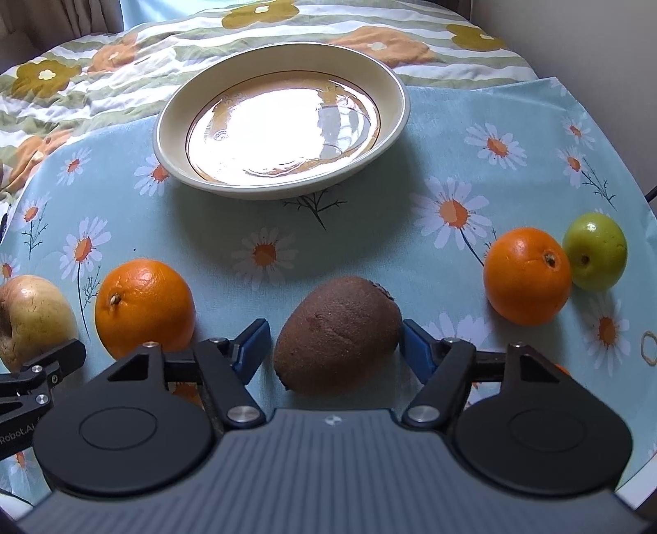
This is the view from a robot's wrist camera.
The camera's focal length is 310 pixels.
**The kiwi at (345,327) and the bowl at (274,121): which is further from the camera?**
The bowl.

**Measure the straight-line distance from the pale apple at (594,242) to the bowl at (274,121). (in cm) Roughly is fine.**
~25cm.

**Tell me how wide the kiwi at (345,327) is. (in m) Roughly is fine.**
~0.04m.

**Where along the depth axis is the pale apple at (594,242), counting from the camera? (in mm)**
~141mm.

